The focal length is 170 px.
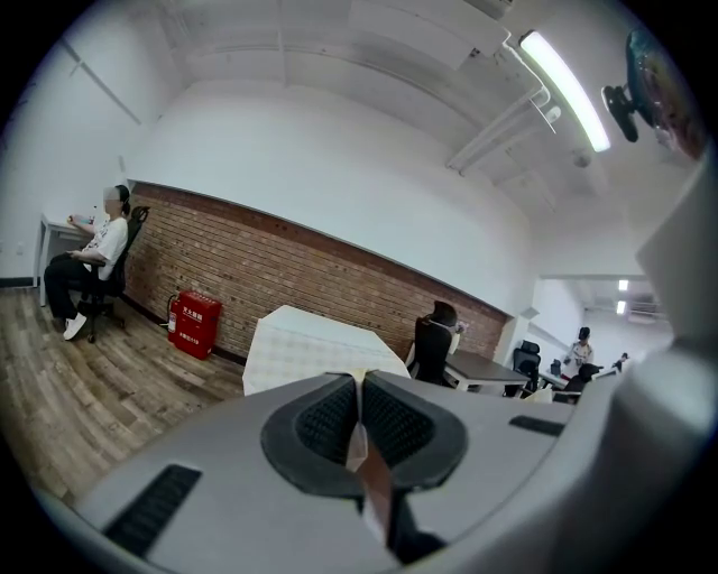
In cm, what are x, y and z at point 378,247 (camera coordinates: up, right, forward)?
(36.0, 19.4, 151.2)

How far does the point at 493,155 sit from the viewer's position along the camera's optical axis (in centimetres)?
122.5

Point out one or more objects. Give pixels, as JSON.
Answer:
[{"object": "seated person", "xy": [110, 239]}]

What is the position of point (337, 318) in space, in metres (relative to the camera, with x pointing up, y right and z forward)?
(-0.310, -0.193, 1.595)

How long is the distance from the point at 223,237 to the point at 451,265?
233.1 centimetres

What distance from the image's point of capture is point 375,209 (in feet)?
4.88

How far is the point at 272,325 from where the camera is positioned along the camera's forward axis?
0.78 metres

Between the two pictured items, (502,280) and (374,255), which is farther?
(502,280)

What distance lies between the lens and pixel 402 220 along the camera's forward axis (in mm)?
1547

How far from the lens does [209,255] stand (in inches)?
51.75

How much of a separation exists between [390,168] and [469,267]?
1388mm

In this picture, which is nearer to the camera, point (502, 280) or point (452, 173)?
point (452, 173)

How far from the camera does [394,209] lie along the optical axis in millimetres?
1525

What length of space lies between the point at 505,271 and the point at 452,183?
1390 mm

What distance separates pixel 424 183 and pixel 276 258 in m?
1.70

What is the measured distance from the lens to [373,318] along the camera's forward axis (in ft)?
5.48

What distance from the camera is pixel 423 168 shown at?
1.58 metres

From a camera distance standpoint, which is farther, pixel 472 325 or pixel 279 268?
pixel 472 325
